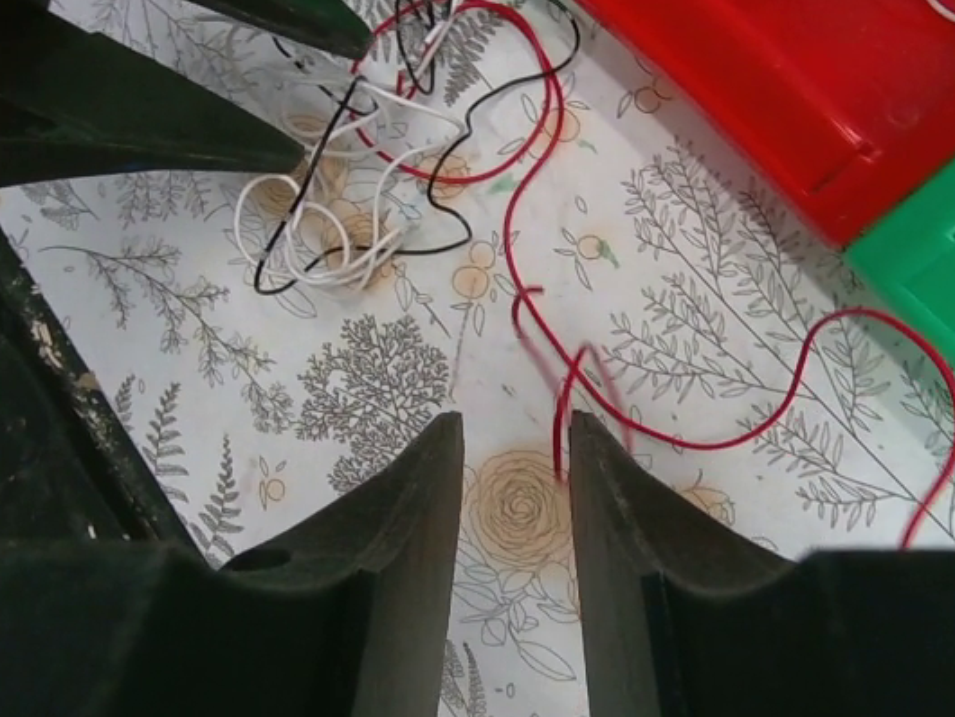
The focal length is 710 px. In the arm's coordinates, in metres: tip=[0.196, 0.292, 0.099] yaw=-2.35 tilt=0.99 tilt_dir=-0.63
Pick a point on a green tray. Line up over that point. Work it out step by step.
Green tray: pixel (950, 258)
Spot straight below the gripper: (573, 425)
Gap right in the image ≈ 0.099 m
Gap up in the image ≈ 0.041 m
Image right, in the arm's axes = (cos(yaw), sin(yaw)) = (cos(-2.35), sin(-2.35)) = (-0.703, -0.711)
Image up, in the arm's axes = (-sin(yaw), cos(yaw)) = (0.711, -0.703)
Move = gap right * image right + gap up * image up = 0.099 * (-0.703, -0.711) + 0.041 * (0.711, -0.703) = (-0.040, -0.099) m
Target = tip + move = (0.196, 0.292) + (-0.040, -0.099) = (0.156, 0.193) m
Length of the move = sqrt((-0.040)^2 + (-0.099)^2) = 0.107 m
Lined up before the move (within 0.02 m)? 0.107 >= 0.02, so no
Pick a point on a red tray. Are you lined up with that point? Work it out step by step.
Red tray: pixel (779, 8)
Spot straight below the gripper: (573, 425)
Gap right in the image ≈ 0.067 m
Gap up in the image ≈ 0.132 m
Image right, in the arm's axes = (cos(yaw), sin(yaw)) = (cos(-2.35), sin(-2.35)) = (-0.703, -0.711)
Image up, in the arm's axes = (-sin(yaw), cos(yaw)) = (0.711, -0.703)
Move = gap right * image right + gap up * image up = 0.067 * (-0.703, -0.711) + 0.132 * (0.711, -0.703) = (0.047, -0.140) m
Target = tip + move = (0.196, 0.292) + (0.047, -0.140) = (0.243, 0.152) m
Length of the move = sqrt(0.047^2 + (-0.140)^2) = 0.148 m
Lined up (within 0.02 m)? 0.148 >= 0.02, so no
